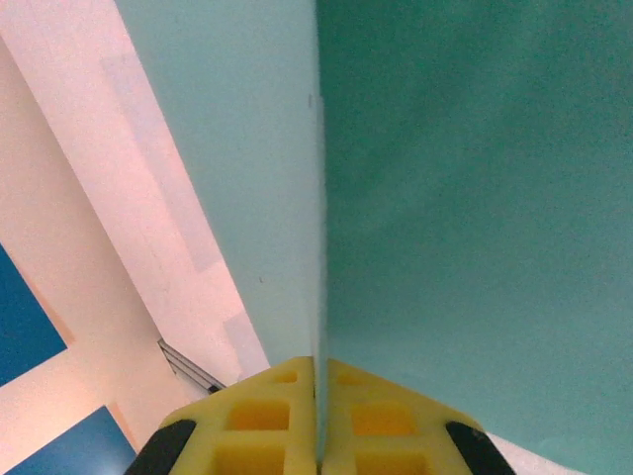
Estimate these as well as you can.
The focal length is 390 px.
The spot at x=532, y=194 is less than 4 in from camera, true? No
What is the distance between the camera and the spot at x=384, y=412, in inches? 2.8 in
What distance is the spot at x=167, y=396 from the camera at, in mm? 752 mm
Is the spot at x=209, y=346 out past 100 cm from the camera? No
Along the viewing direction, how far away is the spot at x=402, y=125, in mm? 140 mm
